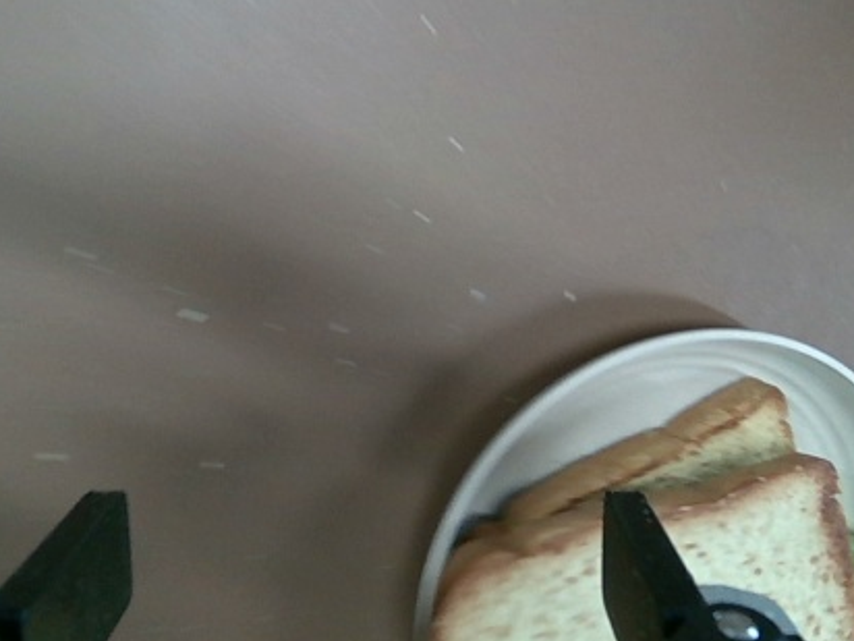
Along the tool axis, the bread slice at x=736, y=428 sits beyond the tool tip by 0.121 m.
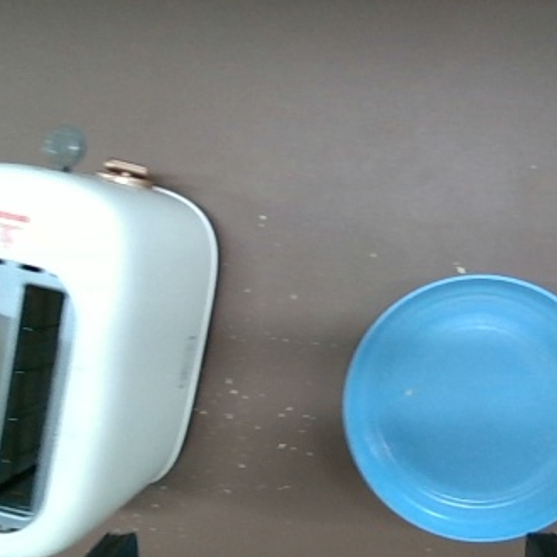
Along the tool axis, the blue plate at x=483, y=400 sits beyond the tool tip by 0.327 m.
